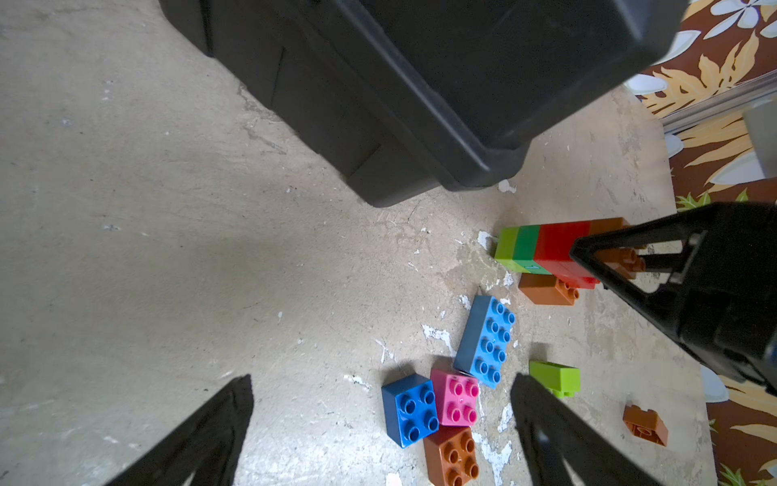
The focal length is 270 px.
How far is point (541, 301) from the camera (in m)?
0.282
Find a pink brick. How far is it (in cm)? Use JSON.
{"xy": [457, 390], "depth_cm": 20.2}
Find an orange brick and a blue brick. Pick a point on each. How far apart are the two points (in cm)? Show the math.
Orange brick: pixel (449, 446), depth ~ 19.0 cm
Blue brick: pixel (408, 395), depth ~ 18.3 cm
Gap across the image ~ 4.8 cm
Depth gap = 19.0 - 18.3 = 0.7 cm
Straight-line distance = sqrt(gap across the image**2 + depth gap**2) = sqrt(4.8**2 + 0.7**2) = 4.9 cm
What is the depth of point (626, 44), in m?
0.071
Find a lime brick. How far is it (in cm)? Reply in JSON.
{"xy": [557, 377], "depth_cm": 24.9}
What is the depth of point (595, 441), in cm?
6.6
